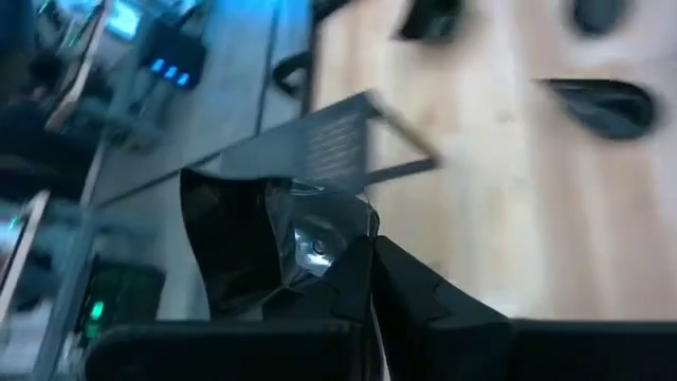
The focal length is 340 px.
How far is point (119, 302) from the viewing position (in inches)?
99.24

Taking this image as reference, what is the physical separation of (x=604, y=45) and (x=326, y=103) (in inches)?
14.45

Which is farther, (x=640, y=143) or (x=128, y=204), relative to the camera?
(x=128, y=204)

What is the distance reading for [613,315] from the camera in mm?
258

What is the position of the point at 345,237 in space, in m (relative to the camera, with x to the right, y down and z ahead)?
(0.002, 0.015, 0.121)

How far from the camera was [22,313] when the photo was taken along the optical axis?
243.8 cm

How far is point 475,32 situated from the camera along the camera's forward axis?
0.416 metres

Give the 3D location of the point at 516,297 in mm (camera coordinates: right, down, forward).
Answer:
(157, 92, 304)

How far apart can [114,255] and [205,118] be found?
56.68 inches

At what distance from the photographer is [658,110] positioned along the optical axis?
10.89 inches

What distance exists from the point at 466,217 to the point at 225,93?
2931mm

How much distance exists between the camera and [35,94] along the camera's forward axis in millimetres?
3027

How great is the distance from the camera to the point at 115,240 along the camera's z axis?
2953 mm

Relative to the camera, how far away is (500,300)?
31.2cm

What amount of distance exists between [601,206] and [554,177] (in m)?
0.045

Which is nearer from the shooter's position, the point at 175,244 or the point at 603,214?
the point at 603,214

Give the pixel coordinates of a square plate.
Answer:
[335, 146]

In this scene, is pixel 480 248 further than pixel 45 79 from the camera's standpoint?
No
